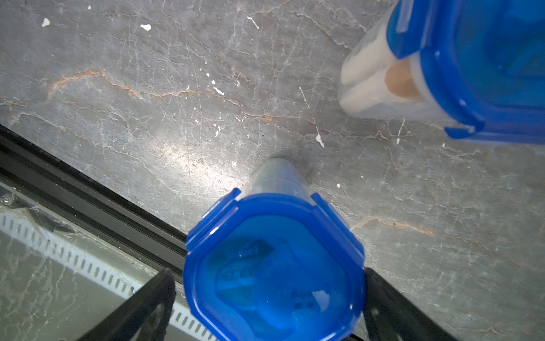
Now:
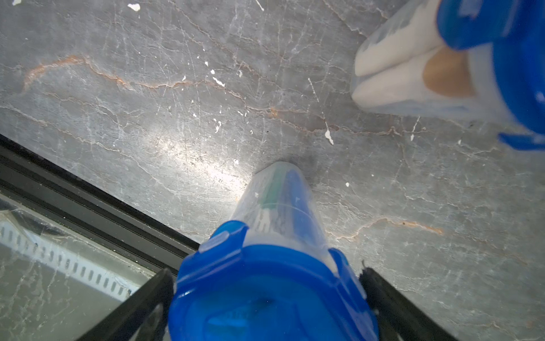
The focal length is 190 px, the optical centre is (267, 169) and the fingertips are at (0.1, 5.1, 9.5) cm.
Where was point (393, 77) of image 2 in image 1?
[367, 83]
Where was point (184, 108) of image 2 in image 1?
[187, 115]
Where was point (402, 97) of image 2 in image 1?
[375, 101]
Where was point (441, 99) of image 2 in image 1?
[403, 101]
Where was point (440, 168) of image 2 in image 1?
[427, 170]
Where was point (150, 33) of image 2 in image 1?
[159, 49]
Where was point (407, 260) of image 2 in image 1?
[399, 261]
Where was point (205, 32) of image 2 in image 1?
[207, 48]
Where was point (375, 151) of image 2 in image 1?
[363, 154]
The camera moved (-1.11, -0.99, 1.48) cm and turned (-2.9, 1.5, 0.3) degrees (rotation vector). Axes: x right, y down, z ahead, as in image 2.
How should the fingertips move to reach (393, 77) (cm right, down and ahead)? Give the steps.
Match in image 1: (367, 83)
Lens distortion: small
With the camera's turn undone = (367, 83) rotated by (2.9, -1.5, -0.3) degrees = (363, 72)
Parallax in x = 363 - 393 = -30 px
Pixels from centre = 363 - 267 = 96 px
Depth = (focal length * move right - pixels from centre * move ahead) / parallax = (190 * (-1.11) - 96 * 1.48) / (-30) = (-210.9 - 142.08) / (-30) = -352.98 / (-30) = 11.8 cm
Right of the camera: about 7.9 cm
Down from the camera: about -5.4 cm
From the fingertips = (right, down, depth) - fingertips = (7.9, -5.4, 11.8) - (0.1, 5.1, 9.5) = (7.8, -10.5, 2.3) cm
Would closing now pinch that exact spot? no
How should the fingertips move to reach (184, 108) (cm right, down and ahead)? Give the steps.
Match in image 1: (187, 115)
Lens distortion: small
With the camera's turn undone = (187, 115) rotated by (2.9, -1.5, -0.3) degrees = (179, 104)
Parallax in x = 179 - 184 = -5 px, too small to triangulate
Depth by eye: about 20.1 cm
Right of the camera: about -8.8 cm
Down from the camera: about -6.0 cm
From the fingertips = (right, down, depth) - fingertips = (-8.8, -6.0, 20.1) - (0.1, 5.1, 9.5) = (-8.9, -11.1, 10.6) cm
Would closing now pinch that exact spot? no
